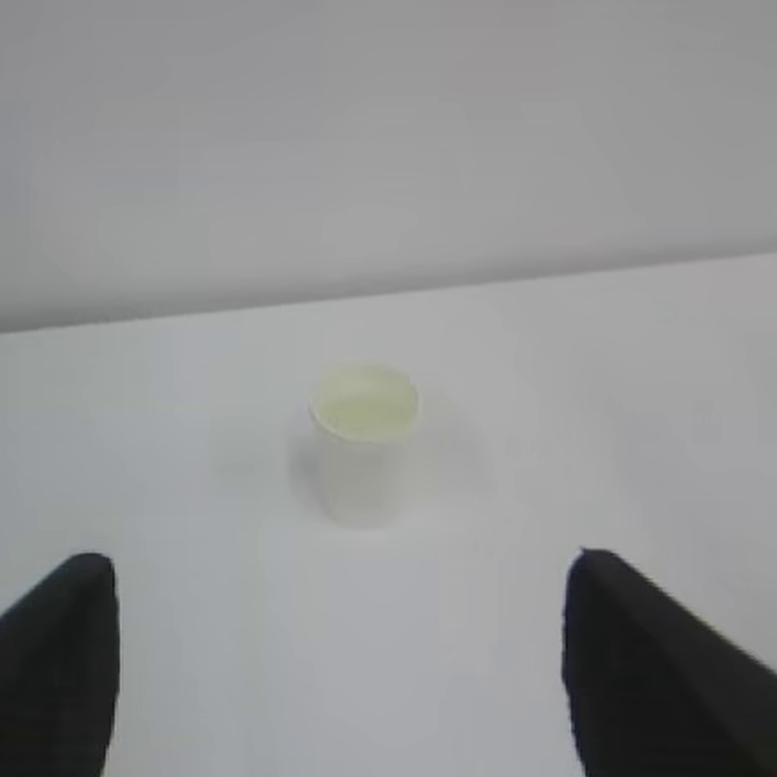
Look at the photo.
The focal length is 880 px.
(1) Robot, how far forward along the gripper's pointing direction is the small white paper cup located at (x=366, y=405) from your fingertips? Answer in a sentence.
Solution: In the pointing direction, the distance still to close between the jaws and the small white paper cup located at (x=366, y=405) is 15.5 inches.
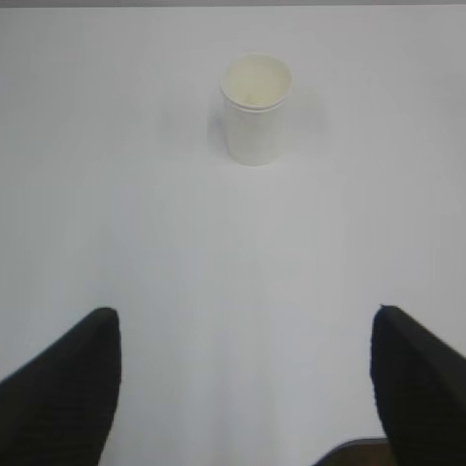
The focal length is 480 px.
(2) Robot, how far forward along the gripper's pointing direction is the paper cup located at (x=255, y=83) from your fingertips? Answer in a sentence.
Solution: In the pointing direction, the distance still to close between the jaws and the paper cup located at (x=255, y=83) is 15.3 inches.
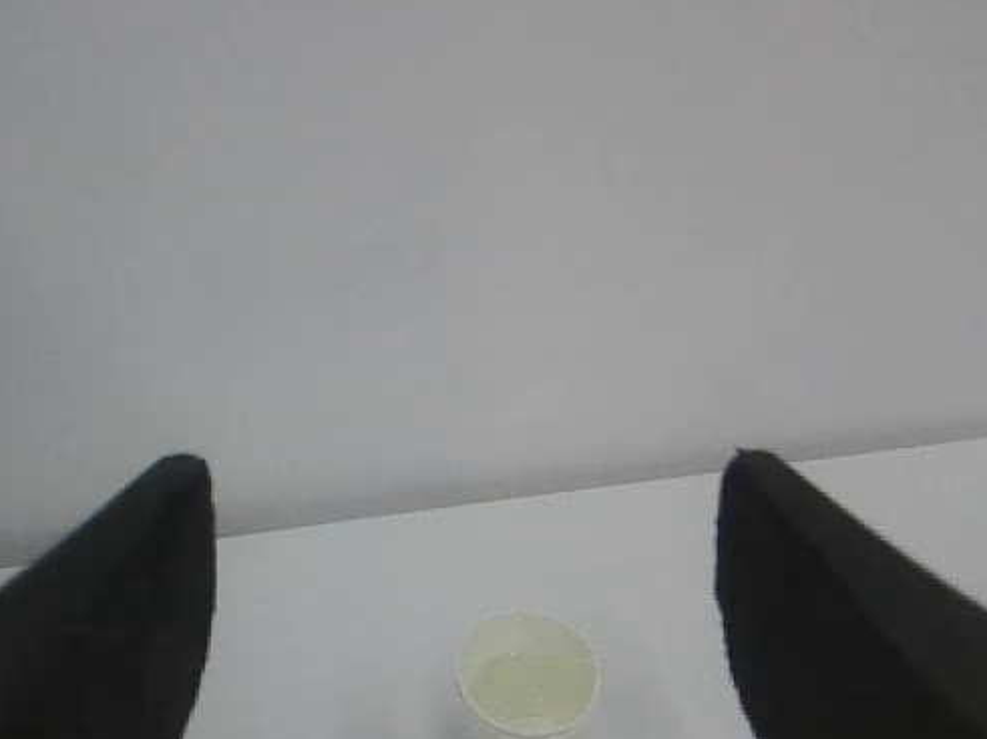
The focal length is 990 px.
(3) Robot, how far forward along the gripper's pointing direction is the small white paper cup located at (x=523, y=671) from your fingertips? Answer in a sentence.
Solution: In the pointing direction, the distance still to close between the jaws and the small white paper cup located at (x=523, y=671) is 10.8 inches.
